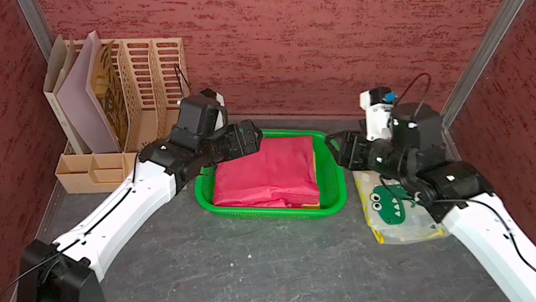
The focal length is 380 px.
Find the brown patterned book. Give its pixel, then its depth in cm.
(108, 88), 103.2 cm
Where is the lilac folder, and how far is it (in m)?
(92, 133), 0.976 m
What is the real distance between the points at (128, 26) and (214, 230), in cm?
58.3
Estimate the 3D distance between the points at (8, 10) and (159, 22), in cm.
34.7
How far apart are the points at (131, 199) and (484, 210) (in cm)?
46.1
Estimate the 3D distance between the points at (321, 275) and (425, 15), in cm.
71.4
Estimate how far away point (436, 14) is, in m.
0.990
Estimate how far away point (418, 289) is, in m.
0.892
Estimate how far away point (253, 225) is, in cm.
98.7
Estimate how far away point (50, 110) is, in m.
0.898
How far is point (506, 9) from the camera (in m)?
0.952
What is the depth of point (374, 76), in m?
1.147
